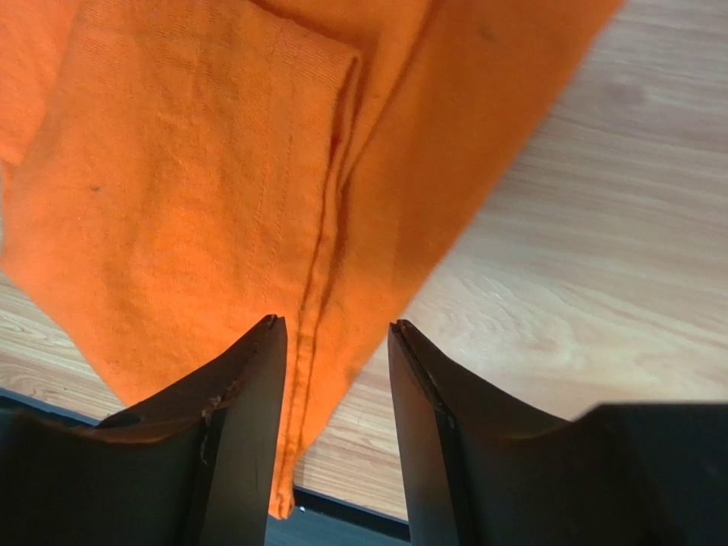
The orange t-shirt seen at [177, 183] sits 14.9 cm from the camera.
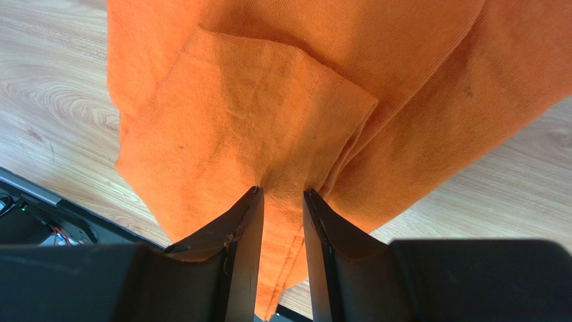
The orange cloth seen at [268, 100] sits 11.9 cm from the camera.
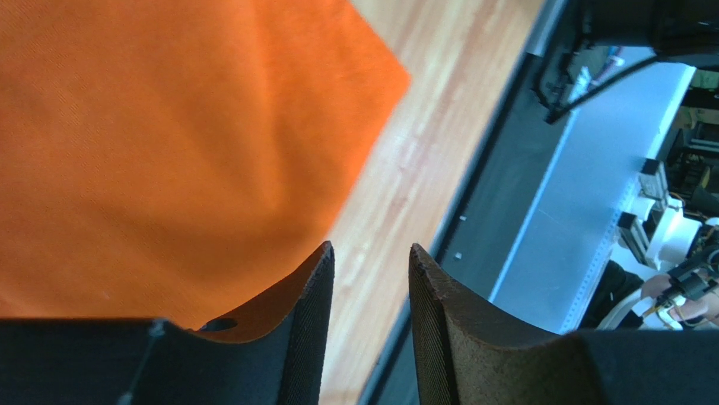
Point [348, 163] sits 23.5 cm from the camera.
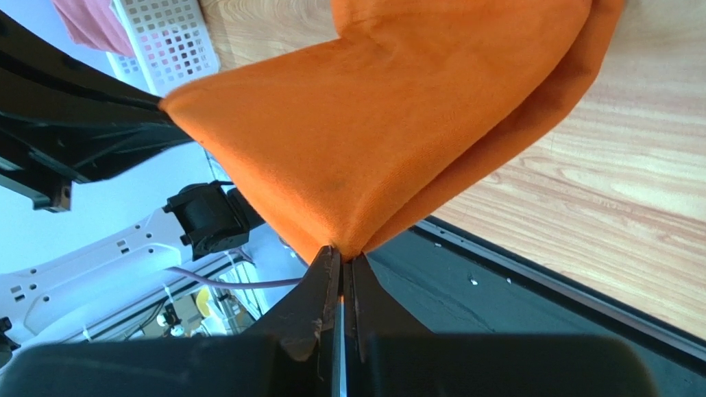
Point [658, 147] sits 20.9 cm from the camera.
